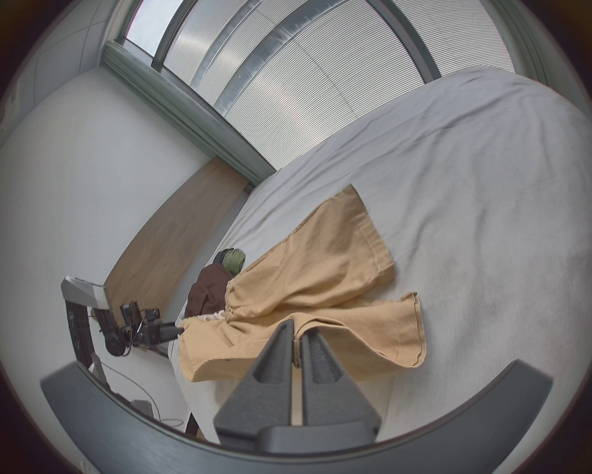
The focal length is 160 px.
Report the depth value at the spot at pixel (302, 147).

~1180 millimetres.

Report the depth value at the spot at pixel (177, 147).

~1046 millimetres.

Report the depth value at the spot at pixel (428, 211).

~201 millimetres.

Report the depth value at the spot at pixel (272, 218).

~632 millimetres.

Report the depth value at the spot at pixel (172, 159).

~1004 millimetres.

